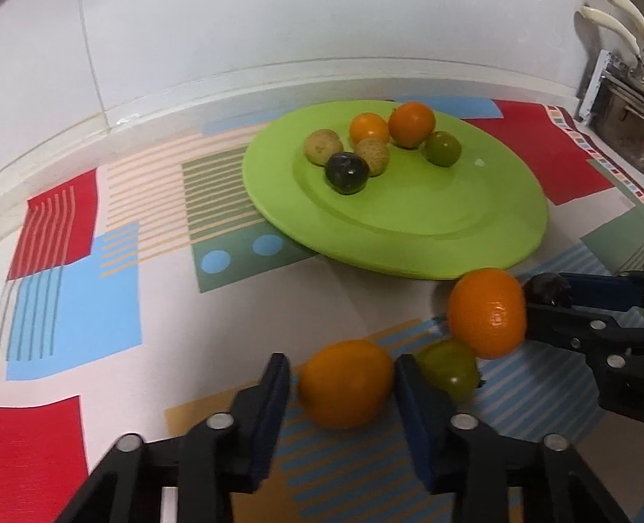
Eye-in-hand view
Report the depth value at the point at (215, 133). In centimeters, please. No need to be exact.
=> 25 cm.
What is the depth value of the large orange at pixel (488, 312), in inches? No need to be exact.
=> 4 in.
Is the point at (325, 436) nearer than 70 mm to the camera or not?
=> No.
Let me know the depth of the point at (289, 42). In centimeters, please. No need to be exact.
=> 24 cm.
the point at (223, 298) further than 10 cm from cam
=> Yes.
